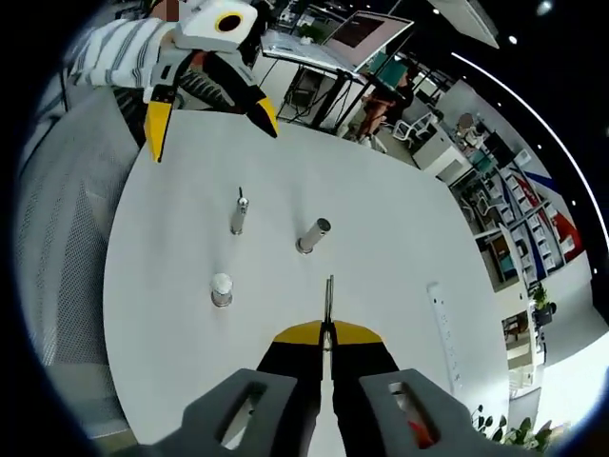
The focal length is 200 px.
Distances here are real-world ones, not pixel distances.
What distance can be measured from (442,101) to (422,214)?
18.815 feet

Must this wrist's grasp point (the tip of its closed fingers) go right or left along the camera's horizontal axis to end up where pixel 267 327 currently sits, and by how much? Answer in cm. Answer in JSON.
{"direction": "left", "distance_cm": 6.3}

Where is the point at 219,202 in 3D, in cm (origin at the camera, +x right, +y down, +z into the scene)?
(-14.2, -4.5, 26.6)

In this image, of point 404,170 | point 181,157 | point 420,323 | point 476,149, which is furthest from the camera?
point 476,149

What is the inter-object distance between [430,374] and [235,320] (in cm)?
37.3

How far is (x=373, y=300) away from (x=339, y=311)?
7.1 centimetres

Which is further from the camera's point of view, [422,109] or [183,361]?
[422,109]

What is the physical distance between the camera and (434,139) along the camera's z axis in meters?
2.624

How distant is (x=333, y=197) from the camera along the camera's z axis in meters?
0.380

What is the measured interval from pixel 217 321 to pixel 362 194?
0.368 metres

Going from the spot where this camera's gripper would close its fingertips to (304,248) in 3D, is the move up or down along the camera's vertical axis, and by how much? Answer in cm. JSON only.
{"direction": "up", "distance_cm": 3.9}

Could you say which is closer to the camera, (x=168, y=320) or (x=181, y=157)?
(x=168, y=320)

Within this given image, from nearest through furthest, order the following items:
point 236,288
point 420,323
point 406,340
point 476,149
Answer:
1. point 236,288
2. point 406,340
3. point 420,323
4. point 476,149

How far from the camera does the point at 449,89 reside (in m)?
3.540

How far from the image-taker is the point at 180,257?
0.669ft

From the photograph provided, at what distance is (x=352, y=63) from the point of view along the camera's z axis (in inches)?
15.30

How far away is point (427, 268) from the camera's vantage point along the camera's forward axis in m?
0.421

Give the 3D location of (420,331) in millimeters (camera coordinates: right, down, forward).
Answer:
(197, 190, 318)

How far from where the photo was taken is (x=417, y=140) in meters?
2.985

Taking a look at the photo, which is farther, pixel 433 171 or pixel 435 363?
pixel 433 171

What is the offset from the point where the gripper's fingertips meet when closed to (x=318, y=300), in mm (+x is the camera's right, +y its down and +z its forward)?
(-3, 30, 139)

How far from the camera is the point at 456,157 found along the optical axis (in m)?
2.633

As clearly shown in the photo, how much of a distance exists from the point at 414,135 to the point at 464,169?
1.162 meters

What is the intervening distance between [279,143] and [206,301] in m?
0.334

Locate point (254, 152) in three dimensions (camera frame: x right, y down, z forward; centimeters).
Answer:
(-11.8, -15.1, 34.5)

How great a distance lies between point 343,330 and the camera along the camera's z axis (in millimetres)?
94

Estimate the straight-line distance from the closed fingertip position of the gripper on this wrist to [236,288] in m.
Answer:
0.140
